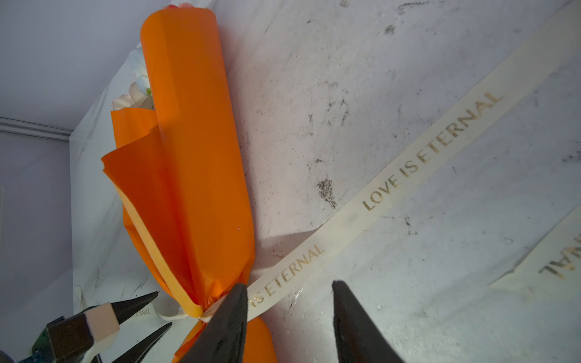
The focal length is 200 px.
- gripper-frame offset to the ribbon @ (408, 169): Right by 9.9 cm, up by 1.9 cm, forward by 8.4 cm
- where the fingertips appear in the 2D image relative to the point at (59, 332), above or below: Above
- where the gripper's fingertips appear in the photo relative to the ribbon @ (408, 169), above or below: Below
